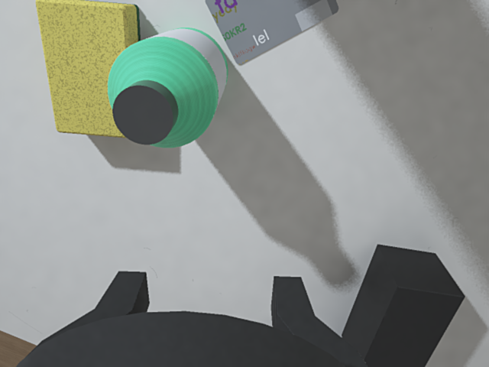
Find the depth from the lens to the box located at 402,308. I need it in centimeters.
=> It's about 32.1 centimeters away.
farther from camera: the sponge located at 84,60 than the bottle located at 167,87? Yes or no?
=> Yes
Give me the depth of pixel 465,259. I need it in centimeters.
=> Somewhere near 36.9 centimeters.
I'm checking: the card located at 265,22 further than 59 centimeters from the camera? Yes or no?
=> No
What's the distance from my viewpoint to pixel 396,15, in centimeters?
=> Depth: 27.3 centimeters.
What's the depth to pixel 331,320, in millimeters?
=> I'd say 413 millimeters.
